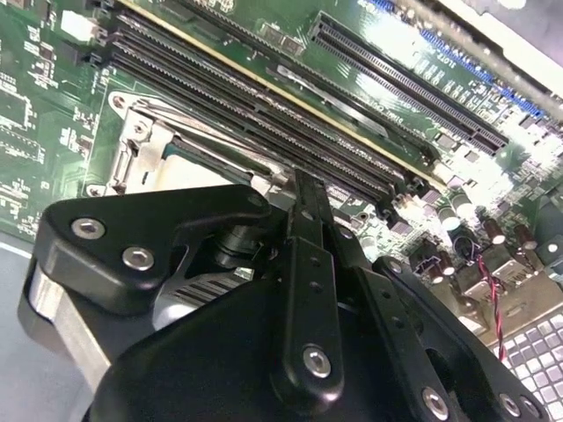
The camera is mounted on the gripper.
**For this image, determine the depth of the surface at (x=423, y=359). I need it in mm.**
75

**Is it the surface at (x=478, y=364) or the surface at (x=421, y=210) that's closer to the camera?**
surface at (x=478, y=364)

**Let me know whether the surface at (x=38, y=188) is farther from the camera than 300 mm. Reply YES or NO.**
NO

